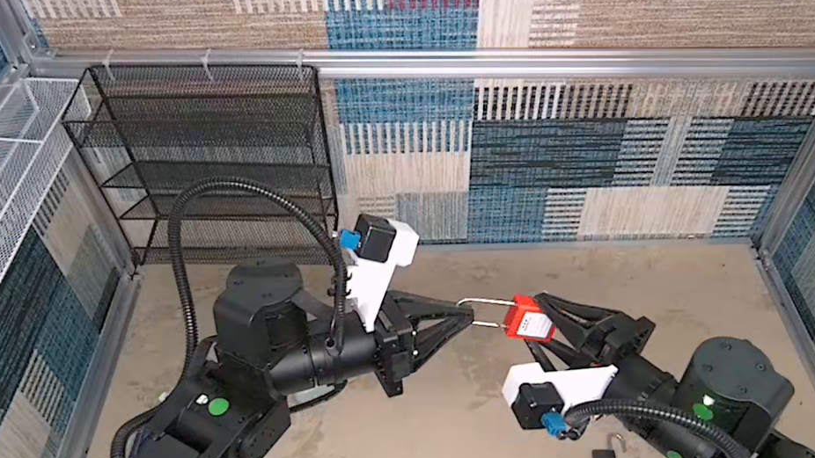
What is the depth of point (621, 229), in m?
1.269
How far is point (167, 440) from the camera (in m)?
0.491
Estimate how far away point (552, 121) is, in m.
1.091
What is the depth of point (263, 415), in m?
0.516
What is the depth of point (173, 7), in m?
0.914
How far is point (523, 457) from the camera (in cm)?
95.6
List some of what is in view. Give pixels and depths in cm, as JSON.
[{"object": "black wire mesh shelf", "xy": [149, 129], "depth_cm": 106.2}]
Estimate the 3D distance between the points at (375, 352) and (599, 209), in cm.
78.7
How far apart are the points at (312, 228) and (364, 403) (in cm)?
55.9
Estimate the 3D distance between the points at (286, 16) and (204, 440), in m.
0.673
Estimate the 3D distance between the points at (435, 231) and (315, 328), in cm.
70.6
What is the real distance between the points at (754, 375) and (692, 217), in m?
0.849
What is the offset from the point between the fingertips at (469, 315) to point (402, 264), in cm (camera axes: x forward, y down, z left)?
-7.0, -4.3, 6.1
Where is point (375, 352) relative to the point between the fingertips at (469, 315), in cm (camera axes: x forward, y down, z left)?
-5.1, 3.3, 8.5
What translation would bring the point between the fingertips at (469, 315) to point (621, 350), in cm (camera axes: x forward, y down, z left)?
-6.7, 2.9, -12.3
